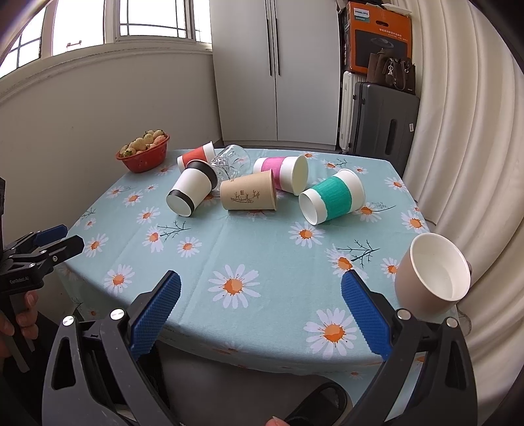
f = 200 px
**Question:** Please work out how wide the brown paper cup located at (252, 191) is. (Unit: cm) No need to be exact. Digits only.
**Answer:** 6

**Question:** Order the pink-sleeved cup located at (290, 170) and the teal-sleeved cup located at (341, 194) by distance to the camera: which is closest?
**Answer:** teal-sleeved cup

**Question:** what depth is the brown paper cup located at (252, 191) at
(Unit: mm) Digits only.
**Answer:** 314

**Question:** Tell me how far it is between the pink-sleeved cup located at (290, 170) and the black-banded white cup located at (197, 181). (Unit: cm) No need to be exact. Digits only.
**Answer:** 16

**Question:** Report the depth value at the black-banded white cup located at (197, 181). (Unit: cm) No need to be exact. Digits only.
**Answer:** 34

